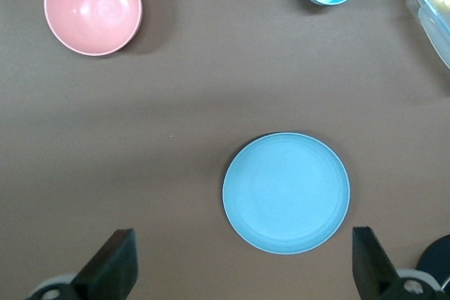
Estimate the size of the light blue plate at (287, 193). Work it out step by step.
True span ≈ 20.5 cm
Opposite edges: (222, 193), (349, 193)
Span in pixels = 349 - 222 = 127 px
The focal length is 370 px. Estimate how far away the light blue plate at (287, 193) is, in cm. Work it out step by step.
Depth = focal length × true span / span in pixels = 370 × 20.5 / 127 = 59.7 cm
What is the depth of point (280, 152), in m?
0.589
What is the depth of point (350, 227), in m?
0.606
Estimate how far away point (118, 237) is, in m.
0.139
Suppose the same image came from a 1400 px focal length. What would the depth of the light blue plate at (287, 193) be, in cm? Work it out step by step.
Depth = focal length × true span / span in pixels = 1400 × 20.5 / 127 = 226.0 cm
